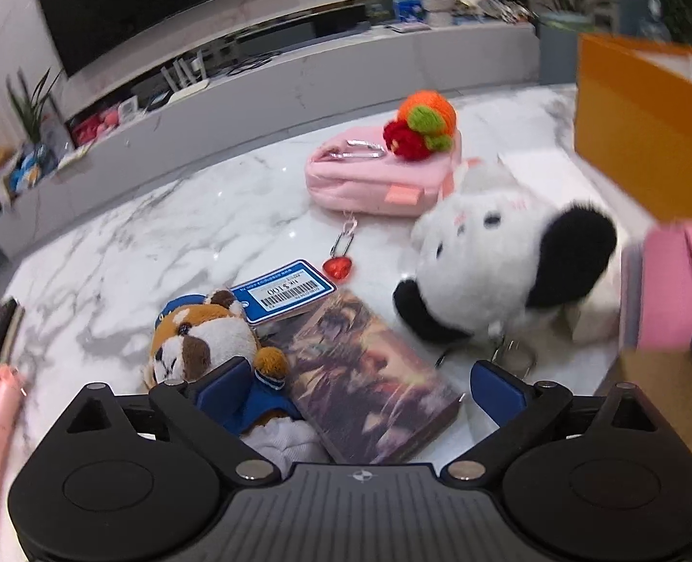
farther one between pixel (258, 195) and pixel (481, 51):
pixel (481, 51)
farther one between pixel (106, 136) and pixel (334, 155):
pixel (106, 136)
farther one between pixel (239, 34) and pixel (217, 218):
pixel (239, 34)
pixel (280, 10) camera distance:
1.28 m
